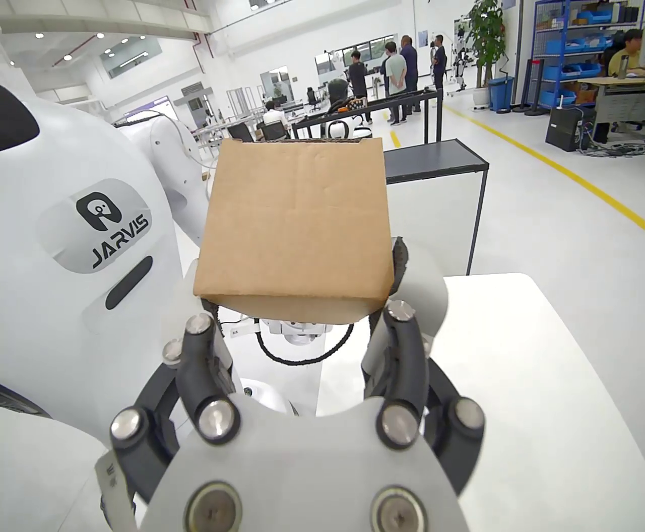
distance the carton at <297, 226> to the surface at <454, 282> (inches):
31.2
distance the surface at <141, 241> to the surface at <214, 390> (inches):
9.4
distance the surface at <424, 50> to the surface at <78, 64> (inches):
316.4
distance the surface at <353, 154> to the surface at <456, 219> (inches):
41.7
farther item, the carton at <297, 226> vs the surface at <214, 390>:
carton at <297, 226>
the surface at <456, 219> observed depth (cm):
99.3
